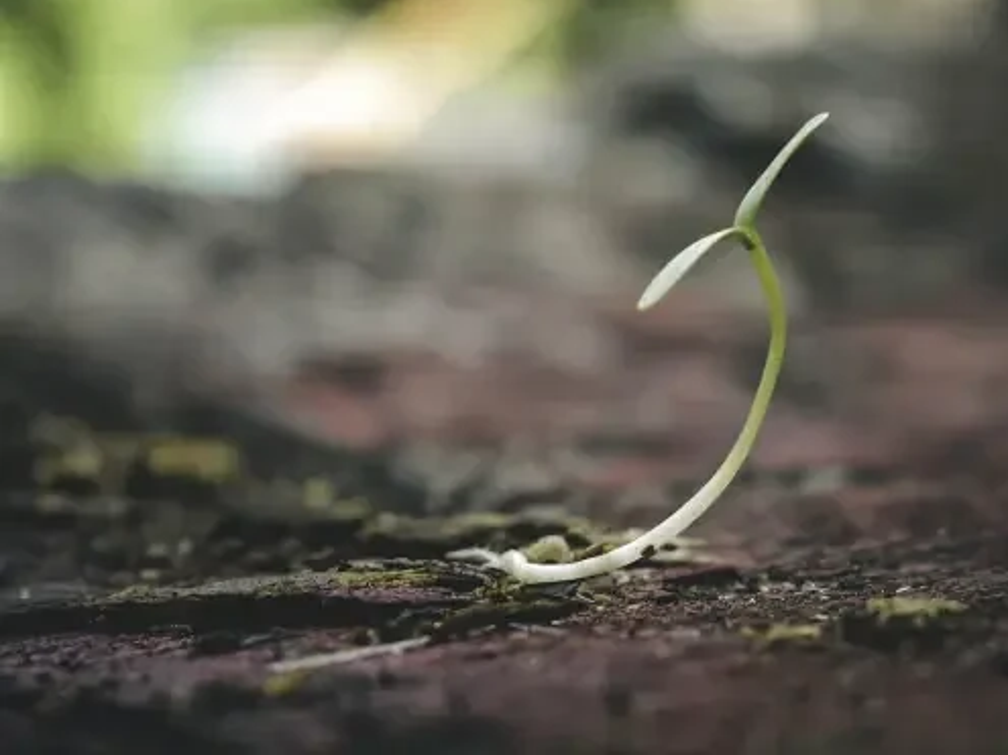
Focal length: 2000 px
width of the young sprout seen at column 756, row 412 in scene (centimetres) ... 1.2
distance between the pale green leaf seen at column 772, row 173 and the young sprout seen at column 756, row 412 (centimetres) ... 1.7
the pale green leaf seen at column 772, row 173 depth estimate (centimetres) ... 14.1
